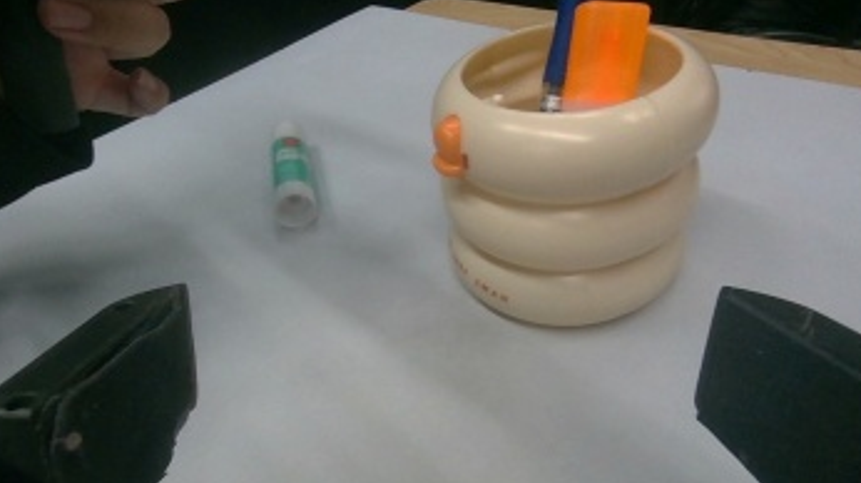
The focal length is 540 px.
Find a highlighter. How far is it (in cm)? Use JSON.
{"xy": [608, 41], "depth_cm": 20.2}
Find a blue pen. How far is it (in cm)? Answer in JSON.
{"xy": [556, 56], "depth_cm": 21.9}
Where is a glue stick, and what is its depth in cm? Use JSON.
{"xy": [292, 173], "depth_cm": 32.7}
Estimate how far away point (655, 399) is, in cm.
20.3
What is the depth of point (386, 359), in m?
0.24
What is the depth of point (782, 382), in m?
0.08
